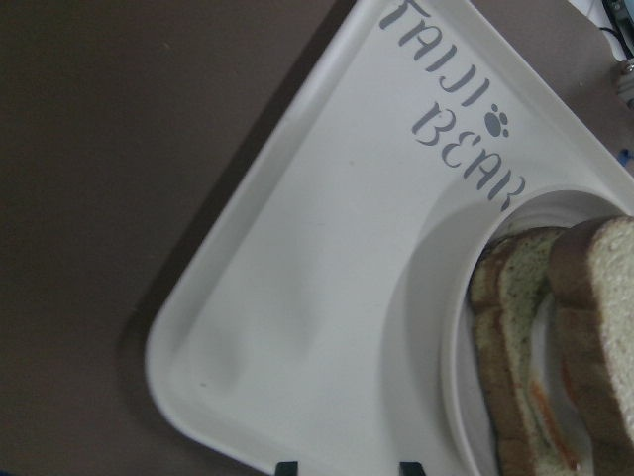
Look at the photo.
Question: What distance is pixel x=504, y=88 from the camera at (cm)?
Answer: The depth is 29.0 cm.

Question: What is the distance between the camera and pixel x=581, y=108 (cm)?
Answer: Roughly 33.3 cm.

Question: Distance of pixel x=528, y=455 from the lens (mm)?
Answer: It's 241 mm away.

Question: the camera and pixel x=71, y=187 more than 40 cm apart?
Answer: No

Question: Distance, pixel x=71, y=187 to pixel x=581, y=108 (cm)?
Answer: I'd say 33.4 cm.

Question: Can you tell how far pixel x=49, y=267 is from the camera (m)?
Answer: 0.171 m, roughly.

